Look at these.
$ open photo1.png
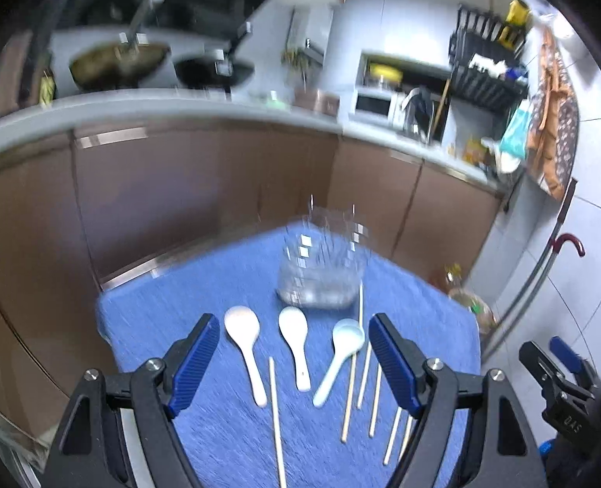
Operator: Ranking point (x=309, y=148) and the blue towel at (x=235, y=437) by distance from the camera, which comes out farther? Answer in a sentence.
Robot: Of point (x=309, y=148) and the blue towel at (x=235, y=437), the one sitting further away is point (x=309, y=148).
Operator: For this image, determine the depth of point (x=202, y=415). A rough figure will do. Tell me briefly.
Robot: From the lens, point (x=202, y=415) is about 0.21 meters away.
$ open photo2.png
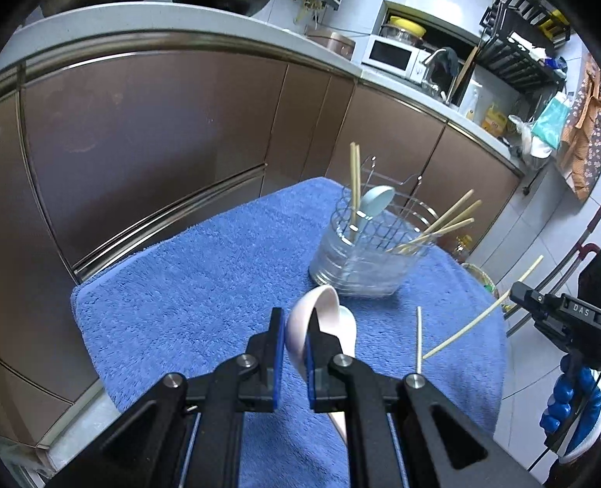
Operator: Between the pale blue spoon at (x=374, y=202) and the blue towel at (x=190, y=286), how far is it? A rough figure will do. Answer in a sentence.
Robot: The straight-line distance between the blue towel at (x=190, y=286) and the pale blue spoon at (x=374, y=202) is 0.24 meters.
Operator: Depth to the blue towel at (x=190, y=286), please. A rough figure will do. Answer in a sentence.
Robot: The range from the camera to the blue towel at (x=190, y=286) is 0.27 meters.
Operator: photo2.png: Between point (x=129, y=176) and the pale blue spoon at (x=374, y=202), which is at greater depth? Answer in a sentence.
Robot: Of point (x=129, y=176) and the pale blue spoon at (x=374, y=202), the more remote from the camera is point (x=129, y=176).
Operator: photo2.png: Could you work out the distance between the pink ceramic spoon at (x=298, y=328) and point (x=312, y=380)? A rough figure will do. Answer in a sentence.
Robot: The actual distance between the pink ceramic spoon at (x=298, y=328) and point (x=312, y=380) is close to 0.03 meters.
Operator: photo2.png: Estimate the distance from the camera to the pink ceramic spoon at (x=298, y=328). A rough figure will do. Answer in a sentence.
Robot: The range from the camera to the pink ceramic spoon at (x=298, y=328) is 0.10 meters.
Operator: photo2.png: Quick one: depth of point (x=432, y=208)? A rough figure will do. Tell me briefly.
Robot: Point (x=432, y=208) lies at roughly 1.04 meters from the camera.
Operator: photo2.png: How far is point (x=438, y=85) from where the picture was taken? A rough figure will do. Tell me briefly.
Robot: Looking through the camera, point (x=438, y=85) is about 1.03 meters away.
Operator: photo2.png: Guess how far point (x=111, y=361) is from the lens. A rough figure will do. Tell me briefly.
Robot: The range from the camera to point (x=111, y=361) is 0.16 meters.
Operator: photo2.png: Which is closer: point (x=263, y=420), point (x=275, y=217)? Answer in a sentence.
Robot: Measured from the camera, the closer of point (x=263, y=420) and point (x=275, y=217) is point (x=263, y=420).
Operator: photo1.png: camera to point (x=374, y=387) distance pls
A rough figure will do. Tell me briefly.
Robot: Point (x=374, y=387) appears at a camera distance of 0.29 meters.
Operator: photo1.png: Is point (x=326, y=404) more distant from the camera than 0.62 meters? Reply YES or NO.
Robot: NO
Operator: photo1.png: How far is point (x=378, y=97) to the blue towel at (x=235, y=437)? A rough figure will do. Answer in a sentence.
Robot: A straight line from point (x=378, y=97) to the blue towel at (x=235, y=437) would be 1.86 meters long.
